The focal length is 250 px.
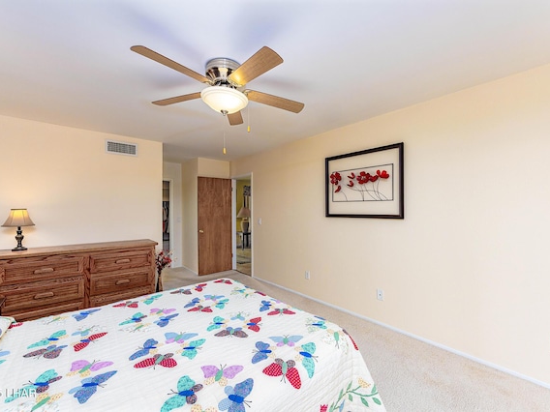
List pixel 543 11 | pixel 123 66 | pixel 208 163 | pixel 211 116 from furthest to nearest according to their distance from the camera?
pixel 208 163
pixel 211 116
pixel 123 66
pixel 543 11

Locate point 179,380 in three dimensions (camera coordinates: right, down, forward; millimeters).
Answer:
(-397, 729, 1060)

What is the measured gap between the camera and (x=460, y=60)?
70.7 inches

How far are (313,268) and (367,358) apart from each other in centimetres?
151

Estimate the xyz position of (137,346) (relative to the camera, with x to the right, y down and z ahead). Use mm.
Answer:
(-717, 733, 1325)

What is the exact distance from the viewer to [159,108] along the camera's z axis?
2612mm

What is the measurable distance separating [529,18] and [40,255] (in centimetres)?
428

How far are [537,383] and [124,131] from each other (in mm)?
4823

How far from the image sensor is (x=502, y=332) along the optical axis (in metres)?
2.06

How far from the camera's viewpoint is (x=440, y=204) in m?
2.42

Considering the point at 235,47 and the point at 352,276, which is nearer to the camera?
the point at 235,47

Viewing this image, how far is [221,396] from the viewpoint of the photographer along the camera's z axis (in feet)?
3.23

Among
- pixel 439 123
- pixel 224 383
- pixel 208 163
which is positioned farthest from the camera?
pixel 208 163

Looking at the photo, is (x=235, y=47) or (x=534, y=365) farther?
(x=534, y=365)

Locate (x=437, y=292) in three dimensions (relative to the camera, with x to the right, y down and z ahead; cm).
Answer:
(157, 84, 244)

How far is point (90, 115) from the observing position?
2795mm

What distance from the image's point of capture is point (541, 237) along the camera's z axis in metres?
1.90

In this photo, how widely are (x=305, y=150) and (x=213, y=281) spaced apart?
228 cm

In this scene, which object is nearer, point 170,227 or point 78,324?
point 78,324

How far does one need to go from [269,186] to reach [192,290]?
2537mm

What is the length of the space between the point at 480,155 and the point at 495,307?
4.23 ft

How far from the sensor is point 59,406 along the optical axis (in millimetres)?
914

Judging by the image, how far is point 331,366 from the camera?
1276mm
